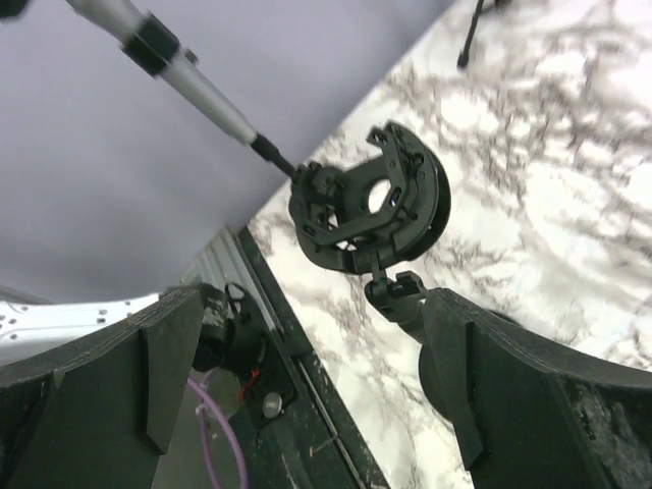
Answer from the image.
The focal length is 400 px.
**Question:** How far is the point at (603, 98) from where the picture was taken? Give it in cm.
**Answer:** 41.8 centimetres

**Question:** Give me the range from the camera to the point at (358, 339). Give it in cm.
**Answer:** 46.4 centimetres

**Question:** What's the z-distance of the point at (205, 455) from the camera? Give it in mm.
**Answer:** 511 millimetres

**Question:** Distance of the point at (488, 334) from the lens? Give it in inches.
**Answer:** 3.7 inches

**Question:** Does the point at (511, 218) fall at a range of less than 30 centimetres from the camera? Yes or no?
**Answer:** No

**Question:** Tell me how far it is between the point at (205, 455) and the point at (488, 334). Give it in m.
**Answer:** 0.523 metres

